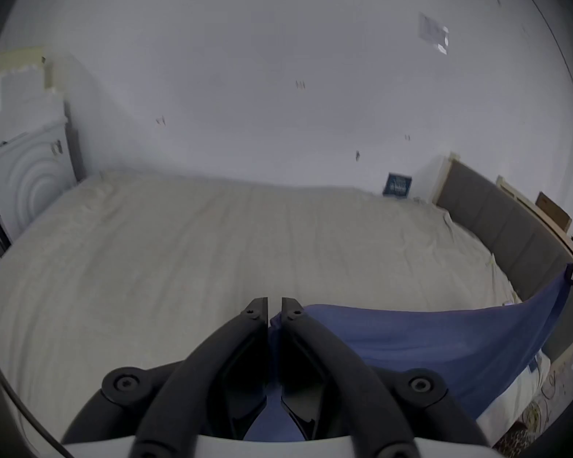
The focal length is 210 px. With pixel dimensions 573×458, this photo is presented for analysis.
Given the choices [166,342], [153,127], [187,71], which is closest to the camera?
[166,342]

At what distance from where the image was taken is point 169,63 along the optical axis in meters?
0.616

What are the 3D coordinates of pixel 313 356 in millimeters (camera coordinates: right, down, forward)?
(11, 47, 67)

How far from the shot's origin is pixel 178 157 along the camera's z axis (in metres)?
0.894

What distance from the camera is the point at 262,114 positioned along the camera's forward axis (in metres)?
0.820

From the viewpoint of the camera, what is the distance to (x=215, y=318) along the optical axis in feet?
1.274

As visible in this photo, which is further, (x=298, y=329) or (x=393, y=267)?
(x=393, y=267)

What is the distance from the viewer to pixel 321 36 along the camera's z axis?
614 millimetres

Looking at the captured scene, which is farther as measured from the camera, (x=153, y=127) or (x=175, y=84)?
(x=153, y=127)

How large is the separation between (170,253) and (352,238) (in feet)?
1.876

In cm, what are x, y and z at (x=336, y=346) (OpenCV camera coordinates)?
(1.9, 4.5, 7.0)

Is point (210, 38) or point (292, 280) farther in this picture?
point (210, 38)

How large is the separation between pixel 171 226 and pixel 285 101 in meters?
0.692

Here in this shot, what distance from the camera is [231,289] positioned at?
454mm

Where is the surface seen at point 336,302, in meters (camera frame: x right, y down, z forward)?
(0.121, 0.179, 0.474)

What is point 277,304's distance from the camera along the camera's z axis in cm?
44.3

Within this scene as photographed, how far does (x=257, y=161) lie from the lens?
950 mm

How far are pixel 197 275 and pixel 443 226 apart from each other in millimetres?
1049

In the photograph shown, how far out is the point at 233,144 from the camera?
0.889 m

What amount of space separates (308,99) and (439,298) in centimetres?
91.5

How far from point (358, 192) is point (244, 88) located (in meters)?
0.747

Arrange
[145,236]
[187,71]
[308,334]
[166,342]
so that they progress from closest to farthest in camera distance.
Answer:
[308,334] < [166,342] < [145,236] < [187,71]

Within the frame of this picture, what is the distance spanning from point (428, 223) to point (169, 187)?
119.7cm
